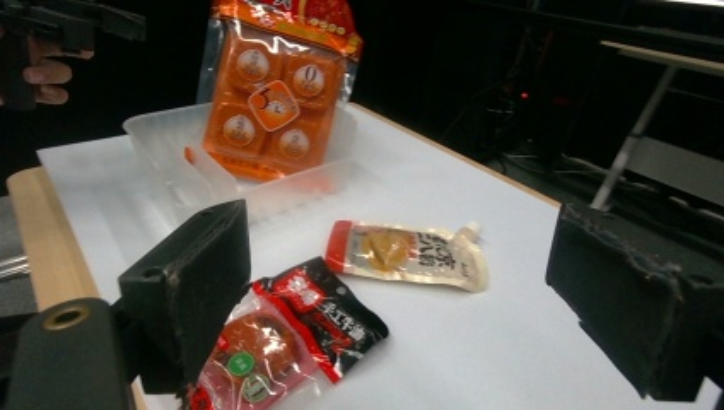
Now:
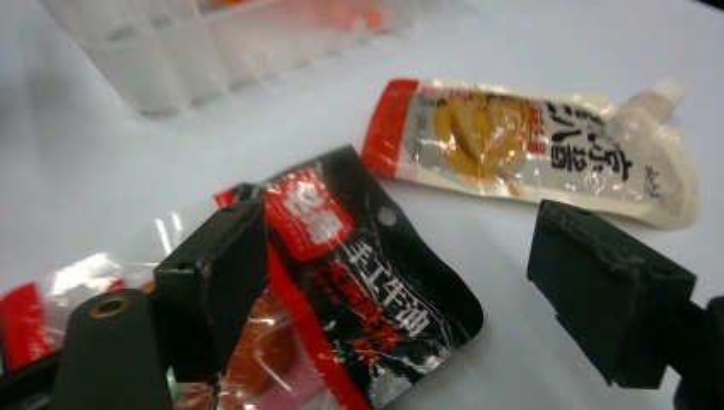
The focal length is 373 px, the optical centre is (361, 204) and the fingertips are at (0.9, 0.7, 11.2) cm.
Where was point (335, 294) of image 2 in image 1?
[319, 325]
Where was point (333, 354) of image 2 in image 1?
[322, 353]
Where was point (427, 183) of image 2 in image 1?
[360, 274]
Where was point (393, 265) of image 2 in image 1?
[346, 311]
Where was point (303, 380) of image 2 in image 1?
[306, 365]
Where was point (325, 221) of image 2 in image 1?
[309, 294]
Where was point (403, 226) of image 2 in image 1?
[349, 294]
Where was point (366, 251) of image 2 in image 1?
[332, 306]
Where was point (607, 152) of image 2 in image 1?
[444, 256]
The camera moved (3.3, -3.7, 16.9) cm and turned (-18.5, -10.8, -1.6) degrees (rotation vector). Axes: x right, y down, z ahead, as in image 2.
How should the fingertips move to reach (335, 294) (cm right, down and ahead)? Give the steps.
Same point in image 1: (319, 325)
Lens distortion: small
With the camera's turn undone = (319, 325) rotated by (18.5, 10.8, 1.6) degrees = (389, 200)
Shift in y = 200 − 294 = -94 px
Pixels from centre = 200 − 204 = -4 px
Depth = (focal length × move down − pixels from centre × move ahead) / shift = (373 × (-3.7) − (-4) × 16.9) / (-94) = (-1380.1 − (-67.6)) / (-94) = -1312.5 / (-94) = 14.0 cm
Right of the camera = (x − centre x) × depth / focal length = (335 − 361) × 14.0 / 373 = -1.0 cm
Down from the camera = (y − centre y) × depth / focal length = (294 − 204) × 14.0 / 373 = 3.4 cm
From the fingertips = (right, down, depth) − fingertips = (-1.0, 3.4, 14.0) − (0.9, 0.7, 11.2) = (-1.9, 2.7, 2.8) cm
Between the fingers? no
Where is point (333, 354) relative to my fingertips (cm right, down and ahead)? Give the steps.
Same point in image 1: (322, 353)
Lens distortion: small
With the camera's turn undone = (322, 353) rotated by (18.5, 10.8, 1.6) degrees = (391, 225)
Shift in y = 225 − 354 = -129 px
Pixels from centre = 225 − 204 = 21 px
Depth = (focal length × move down − pixels from centre × move ahead) / shift = (373 × (-3.7) − 21 × 16.9) / (-129) = (-1380.1 − 354.9) / (-129) = -1735 / (-129) = 13.4 cm
Right of the camera = (x − centre x) × depth / focal length = (333 − 361) × 13.4 / 373 = -1.0 cm
Down from the camera = (y − centre y) × depth / focal length = (354 − 204) × 13.4 / 373 = 5.4 cm
From the fingertips = (right, down, depth) − fingertips = (-1.0, 5.4, 13.4) − (0.9, 0.7, 11.2) = (-1.9, 4.7, 2.2) cm
Between the fingers? no
